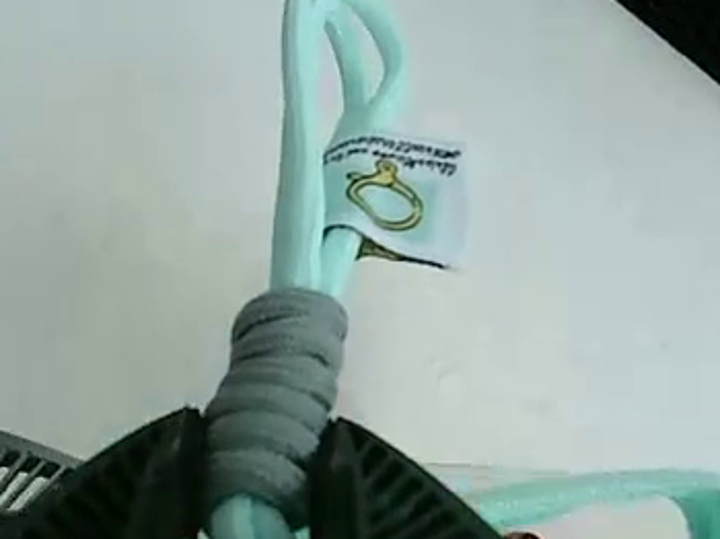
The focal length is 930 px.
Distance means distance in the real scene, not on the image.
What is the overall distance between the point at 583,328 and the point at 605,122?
4.58 inches

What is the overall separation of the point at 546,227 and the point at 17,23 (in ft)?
0.88

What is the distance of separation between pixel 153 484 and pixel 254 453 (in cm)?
1.8

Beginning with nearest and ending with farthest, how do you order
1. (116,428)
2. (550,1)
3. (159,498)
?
(159,498) → (116,428) → (550,1)

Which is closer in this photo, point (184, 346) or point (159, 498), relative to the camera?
point (159, 498)

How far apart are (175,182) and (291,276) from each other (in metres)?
0.28

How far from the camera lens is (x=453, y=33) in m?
0.48

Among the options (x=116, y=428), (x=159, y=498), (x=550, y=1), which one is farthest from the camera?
(x=550, y=1)

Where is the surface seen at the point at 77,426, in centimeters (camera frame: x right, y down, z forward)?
(-11.1, 6.2, 35.5)

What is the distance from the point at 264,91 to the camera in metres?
0.45

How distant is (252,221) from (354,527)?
30.9cm

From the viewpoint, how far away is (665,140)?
48.0 cm

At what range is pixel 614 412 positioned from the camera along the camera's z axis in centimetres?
40.5

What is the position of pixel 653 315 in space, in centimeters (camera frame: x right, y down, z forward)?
(13.2, 2.1, 43.2)

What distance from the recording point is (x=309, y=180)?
15.3cm

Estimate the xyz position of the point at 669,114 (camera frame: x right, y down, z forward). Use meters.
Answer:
(0.157, -0.079, 0.488)

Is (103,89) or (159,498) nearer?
(159,498)

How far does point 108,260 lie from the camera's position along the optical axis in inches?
15.37

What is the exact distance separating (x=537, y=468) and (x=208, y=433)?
0.908ft

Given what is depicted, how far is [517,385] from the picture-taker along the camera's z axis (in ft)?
1.32

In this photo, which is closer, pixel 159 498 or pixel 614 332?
pixel 159 498

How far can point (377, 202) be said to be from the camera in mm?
159

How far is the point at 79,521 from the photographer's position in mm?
105
